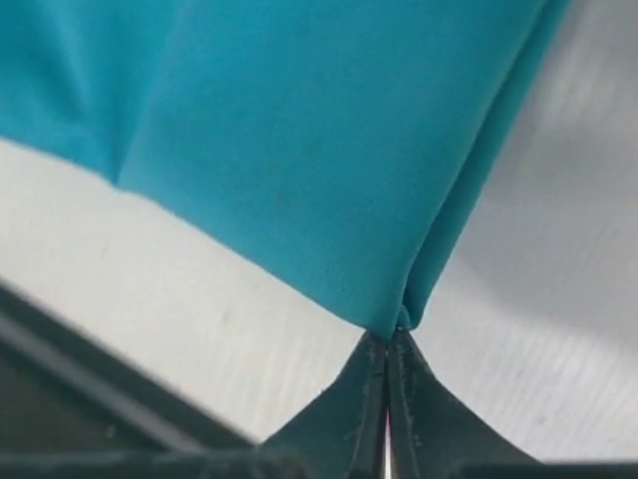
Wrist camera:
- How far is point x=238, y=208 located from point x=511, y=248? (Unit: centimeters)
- roughly 8.5 cm
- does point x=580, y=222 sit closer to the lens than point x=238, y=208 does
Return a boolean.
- true
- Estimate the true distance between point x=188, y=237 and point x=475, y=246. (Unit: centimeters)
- ~10.3 cm
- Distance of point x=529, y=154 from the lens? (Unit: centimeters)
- Point x=529, y=154 sits about 16.2 cm away.
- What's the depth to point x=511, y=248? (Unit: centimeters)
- It's roughly 17.1 cm from the lens.
